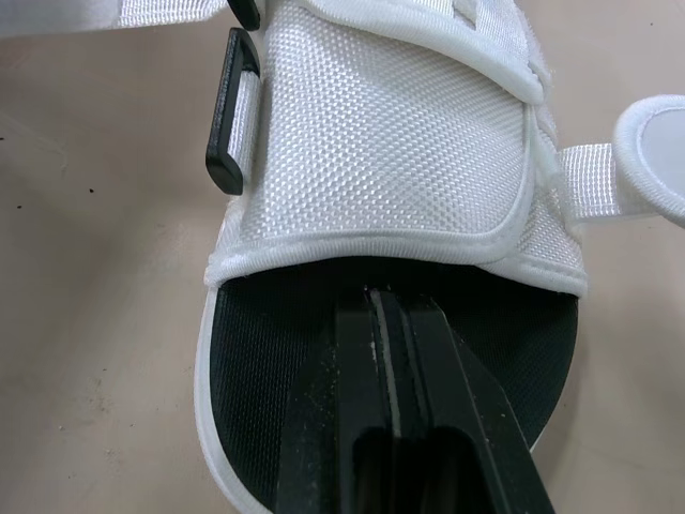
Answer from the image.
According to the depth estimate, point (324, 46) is 9 cm from the camera.
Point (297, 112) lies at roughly 9 cm from the camera.
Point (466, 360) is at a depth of 7 cm.
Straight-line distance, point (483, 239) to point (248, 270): 5 cm.
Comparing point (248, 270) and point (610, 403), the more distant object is point (610, 403).
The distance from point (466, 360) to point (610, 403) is 10 cm.
